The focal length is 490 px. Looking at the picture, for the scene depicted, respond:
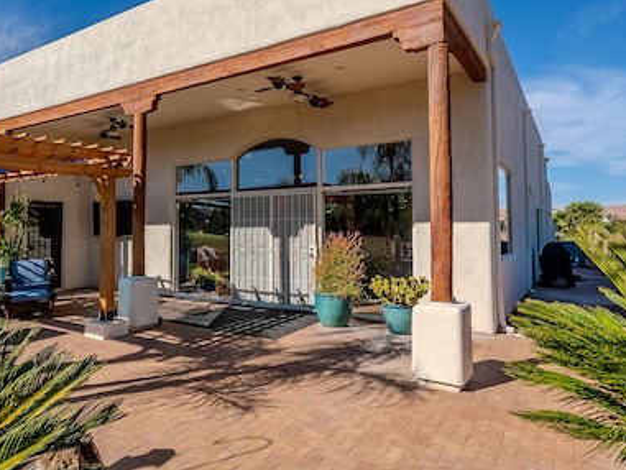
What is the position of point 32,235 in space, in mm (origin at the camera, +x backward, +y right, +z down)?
(-11699, -7281, 36)

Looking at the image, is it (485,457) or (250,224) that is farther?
(250,224)

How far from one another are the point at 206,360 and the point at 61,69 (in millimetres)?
7170

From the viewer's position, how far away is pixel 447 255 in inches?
224

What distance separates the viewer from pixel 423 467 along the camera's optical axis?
3683mm

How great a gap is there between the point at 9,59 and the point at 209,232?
6.38m

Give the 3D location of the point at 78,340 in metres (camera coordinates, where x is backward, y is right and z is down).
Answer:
(-7.02, -3.56, 1.60)

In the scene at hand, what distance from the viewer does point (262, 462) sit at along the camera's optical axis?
141 inches

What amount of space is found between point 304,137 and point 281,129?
579 mm

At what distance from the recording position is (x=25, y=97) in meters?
10.0

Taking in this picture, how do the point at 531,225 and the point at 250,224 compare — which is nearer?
the point at 250,224

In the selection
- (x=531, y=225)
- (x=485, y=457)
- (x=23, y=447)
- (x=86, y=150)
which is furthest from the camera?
(x=531, y=225)

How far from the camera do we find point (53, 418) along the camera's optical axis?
6.31 ft

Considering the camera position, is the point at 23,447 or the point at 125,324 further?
the point at 125,324

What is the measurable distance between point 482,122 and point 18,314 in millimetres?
8593

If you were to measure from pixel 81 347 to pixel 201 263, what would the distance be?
4.82 m

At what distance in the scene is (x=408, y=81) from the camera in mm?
8696

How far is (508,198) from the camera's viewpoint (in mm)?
10557

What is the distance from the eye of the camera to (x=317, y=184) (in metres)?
9.70

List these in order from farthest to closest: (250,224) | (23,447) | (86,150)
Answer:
(250,224), (86,150), (23,447)

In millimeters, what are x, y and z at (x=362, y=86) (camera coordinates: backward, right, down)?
(-8856, 849, -2698)

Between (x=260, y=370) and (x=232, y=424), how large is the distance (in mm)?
1616

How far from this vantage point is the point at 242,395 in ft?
16.4
